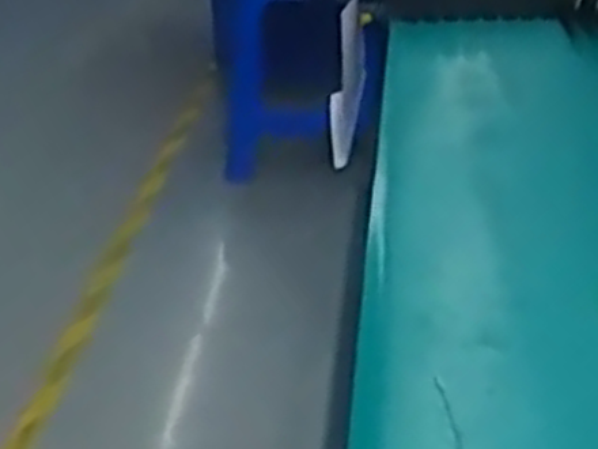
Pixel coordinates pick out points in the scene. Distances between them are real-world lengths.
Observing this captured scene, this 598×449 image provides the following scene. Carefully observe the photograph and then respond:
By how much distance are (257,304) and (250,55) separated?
0.513 metres

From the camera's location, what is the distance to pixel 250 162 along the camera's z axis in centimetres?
223.4

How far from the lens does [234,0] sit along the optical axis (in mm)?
2066

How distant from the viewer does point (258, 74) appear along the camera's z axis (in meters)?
2.030

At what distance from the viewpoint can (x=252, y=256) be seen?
87.64 inches

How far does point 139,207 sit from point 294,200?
0.319 m

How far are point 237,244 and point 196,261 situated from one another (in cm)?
13.4

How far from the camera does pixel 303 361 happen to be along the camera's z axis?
6.850ft

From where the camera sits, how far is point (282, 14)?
1.897 metres

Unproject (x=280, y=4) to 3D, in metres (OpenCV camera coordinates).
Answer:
(-0.032, -0.396, 1.892)

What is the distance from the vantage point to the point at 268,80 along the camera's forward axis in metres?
2.001

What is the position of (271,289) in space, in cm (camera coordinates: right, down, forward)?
(-5.5, 13.1, 216.8)

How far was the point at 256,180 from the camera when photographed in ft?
7.284

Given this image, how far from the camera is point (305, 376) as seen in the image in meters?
2.092

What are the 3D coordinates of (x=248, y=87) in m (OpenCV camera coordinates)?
(-0.099, -0.271, 2.091)
